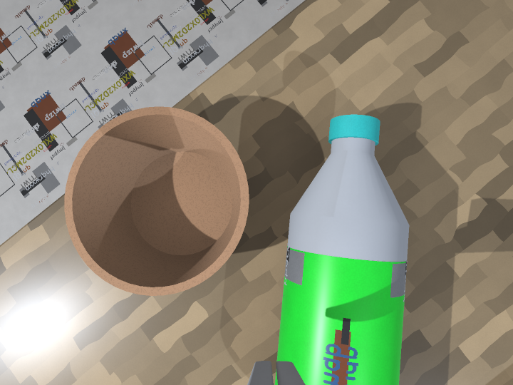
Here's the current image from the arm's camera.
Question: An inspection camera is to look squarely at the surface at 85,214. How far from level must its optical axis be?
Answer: 13°

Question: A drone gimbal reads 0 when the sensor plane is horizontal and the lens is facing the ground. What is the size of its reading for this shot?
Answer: 6°

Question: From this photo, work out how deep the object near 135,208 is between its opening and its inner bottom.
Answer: 5.1 cm

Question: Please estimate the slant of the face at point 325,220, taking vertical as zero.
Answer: 62°

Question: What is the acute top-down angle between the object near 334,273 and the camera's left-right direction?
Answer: 84°

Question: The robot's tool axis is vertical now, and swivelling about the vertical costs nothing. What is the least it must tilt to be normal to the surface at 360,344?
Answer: 7°

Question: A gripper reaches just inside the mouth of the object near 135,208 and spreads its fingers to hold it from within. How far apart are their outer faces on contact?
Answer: 10.0 cm

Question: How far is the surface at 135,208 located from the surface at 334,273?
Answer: 15.4 cm

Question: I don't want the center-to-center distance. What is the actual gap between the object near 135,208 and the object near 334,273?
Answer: 2.7 cm

